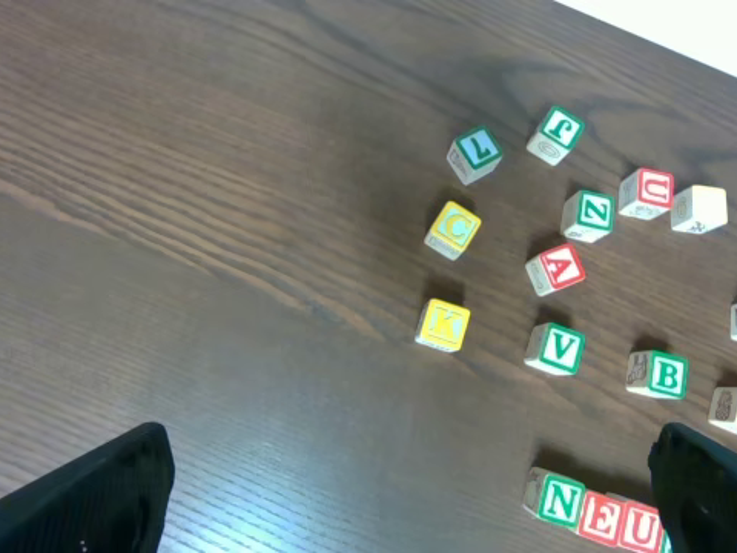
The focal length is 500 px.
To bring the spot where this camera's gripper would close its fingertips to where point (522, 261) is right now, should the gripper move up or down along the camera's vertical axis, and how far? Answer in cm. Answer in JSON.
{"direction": "up", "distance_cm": 4.6}

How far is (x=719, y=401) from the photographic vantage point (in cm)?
36.9

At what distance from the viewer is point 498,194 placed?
0.405m

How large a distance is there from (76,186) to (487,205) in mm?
316

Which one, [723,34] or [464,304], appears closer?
[464,304]

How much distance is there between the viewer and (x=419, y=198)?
0.400 meters

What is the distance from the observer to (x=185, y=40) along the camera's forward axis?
41.9 cm

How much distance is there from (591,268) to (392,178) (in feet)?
0.586

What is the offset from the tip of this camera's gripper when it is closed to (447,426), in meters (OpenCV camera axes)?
(0.052, 0.077, 0.269)

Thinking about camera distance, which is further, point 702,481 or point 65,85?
point 65,85

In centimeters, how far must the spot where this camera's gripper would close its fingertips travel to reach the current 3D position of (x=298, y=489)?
28.6

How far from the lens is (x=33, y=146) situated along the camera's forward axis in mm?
394

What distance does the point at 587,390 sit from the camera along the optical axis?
1.229 ft

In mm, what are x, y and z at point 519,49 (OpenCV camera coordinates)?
(135, -203, 436)

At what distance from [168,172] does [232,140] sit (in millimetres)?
55

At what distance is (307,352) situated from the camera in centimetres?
37.1

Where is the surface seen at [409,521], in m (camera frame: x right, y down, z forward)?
(0.029, 0.173, 0.350)

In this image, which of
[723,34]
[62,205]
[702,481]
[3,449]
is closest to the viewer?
[702,481]

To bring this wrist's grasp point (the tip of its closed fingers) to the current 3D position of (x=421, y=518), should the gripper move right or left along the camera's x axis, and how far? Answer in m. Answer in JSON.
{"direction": "right", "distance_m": 0.031}

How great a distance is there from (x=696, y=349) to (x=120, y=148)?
48.4cm

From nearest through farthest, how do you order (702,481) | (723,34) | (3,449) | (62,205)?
(702,481), (3,449), (62,205), (723,34)

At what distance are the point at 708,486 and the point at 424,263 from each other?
32.1 centimetres

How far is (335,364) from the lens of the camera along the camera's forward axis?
370mm

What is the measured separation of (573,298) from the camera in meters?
0.390

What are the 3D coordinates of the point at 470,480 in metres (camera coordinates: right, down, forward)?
(0.075, 0.148, 0.357)

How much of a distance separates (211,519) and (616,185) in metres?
0.407

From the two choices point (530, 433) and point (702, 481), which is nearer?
point (702, 481)
